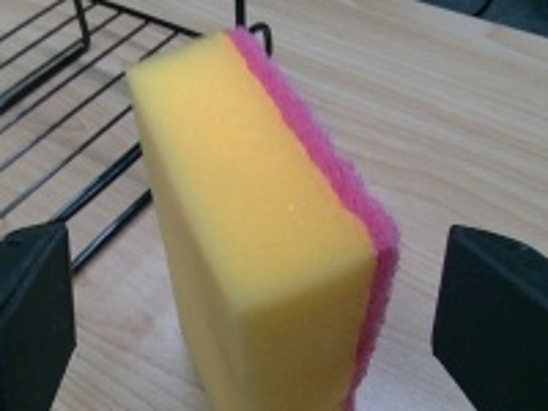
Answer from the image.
pixel of the wooden table: (516, 124)
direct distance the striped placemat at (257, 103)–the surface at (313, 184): No striped placemat visible.
distance from camera to the surface at (497, 91): 0.292 meters.
pixel of the sponge: (258, 258)
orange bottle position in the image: Can't see any orange bottle.
